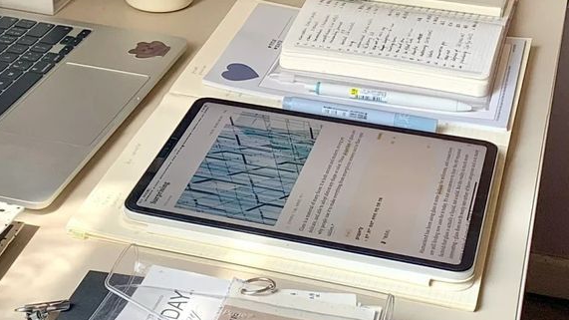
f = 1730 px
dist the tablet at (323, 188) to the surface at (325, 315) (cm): 14.8
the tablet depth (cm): 123.9
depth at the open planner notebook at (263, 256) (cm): 118.4
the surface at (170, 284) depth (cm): 113.9
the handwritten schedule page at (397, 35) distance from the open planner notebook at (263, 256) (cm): 31.6
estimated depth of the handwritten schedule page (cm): 143.3
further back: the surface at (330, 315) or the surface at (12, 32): surface at (12, 32)
